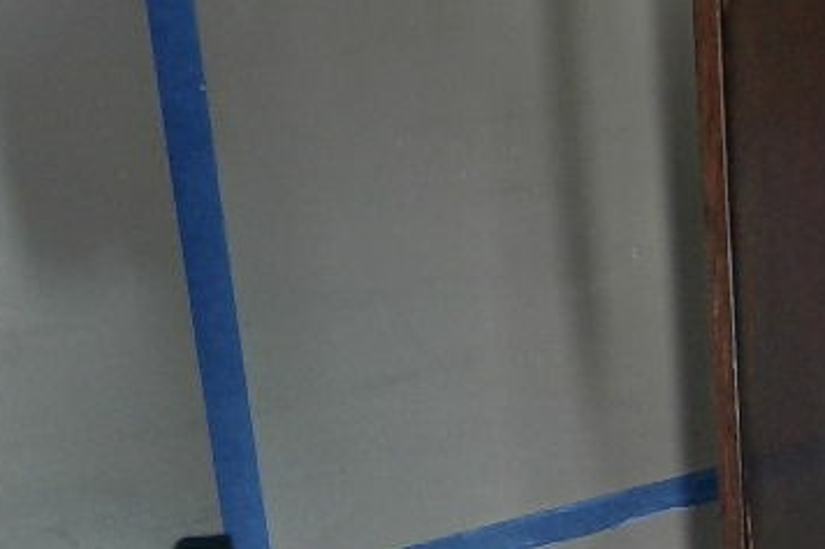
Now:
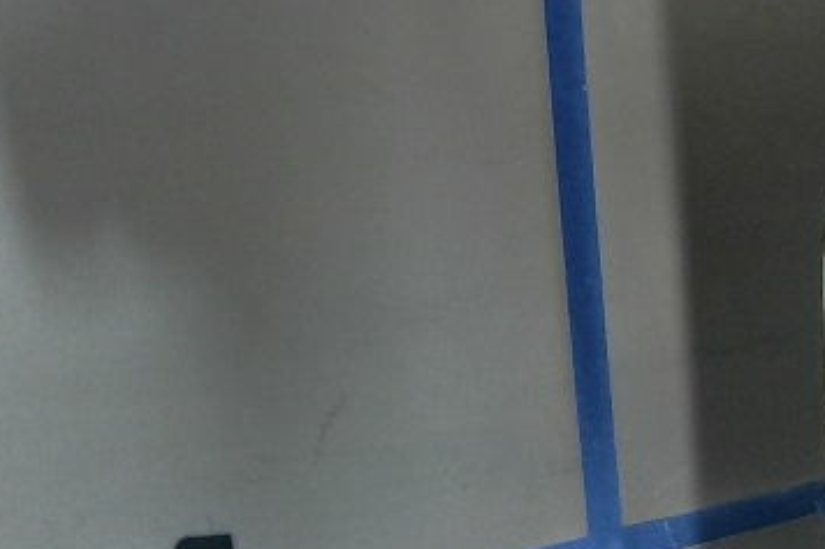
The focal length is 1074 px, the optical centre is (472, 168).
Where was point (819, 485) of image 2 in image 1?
[511, 525]
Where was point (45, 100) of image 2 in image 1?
out of view
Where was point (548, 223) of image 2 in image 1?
[163, 243]
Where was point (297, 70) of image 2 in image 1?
out of view
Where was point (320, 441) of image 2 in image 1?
out of view
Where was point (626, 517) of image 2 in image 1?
out of view
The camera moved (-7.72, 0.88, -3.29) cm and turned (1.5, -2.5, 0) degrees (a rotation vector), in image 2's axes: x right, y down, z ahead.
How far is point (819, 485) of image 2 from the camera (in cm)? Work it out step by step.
In image 1: (511, 525)
Lens distortion: small
With the camera's turn undone = (511, 525) rotated by (-1.5, 2.5, 0) degrees = (559, 557)
Shift in x = 559 - 819 = -260 px
Pixels from centre = 559 - 472 = 87 px
Depth = (focal length * move right - pixels from centre * move ahead) / shift = (1074 * (-7.72) - 87 * (-3.29)) / (-260) = (-8291.28 - (-286.23)) / (-260) = -8005.05 / (-260) = 30.8 cm
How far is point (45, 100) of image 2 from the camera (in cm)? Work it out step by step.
In image 1: out of view, so can't triangulate
Depth: about 23.5 cm
